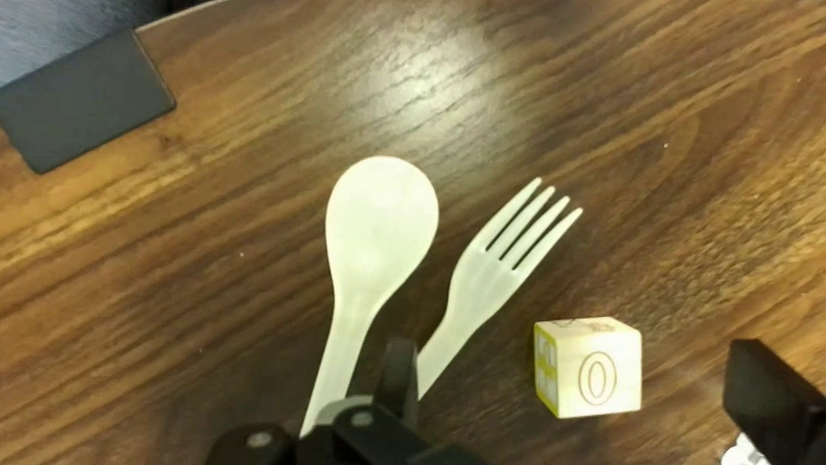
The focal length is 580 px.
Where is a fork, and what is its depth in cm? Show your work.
Location: (483, 284)
Opposite edges: (456, 265), (503, 305)
Size in the image = sqrt((503 - 456)^2 + (305 - 265)^2) = 62 px
Real size ≈ 2.3 cm
Depth = focal length * real size / size in the image = 580 * 2.3 / 62 = 21.5 cm
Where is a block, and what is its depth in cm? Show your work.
Location: (588, 368)
Opposite edges: (533, 370), (641, 365)
Size in the image = sqrt((641 - 533)^2 + (370 - 365)^2) = 108 px
Real size ≈ 4.0 cm
Depth = focal length * real size / size in the image = 580 * 4.0 / 108 = 21.5 cm
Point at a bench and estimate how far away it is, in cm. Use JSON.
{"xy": [195, 314], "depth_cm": 20.3}
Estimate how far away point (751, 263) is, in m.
0.23
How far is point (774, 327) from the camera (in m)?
0.24
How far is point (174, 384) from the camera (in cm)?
20.7
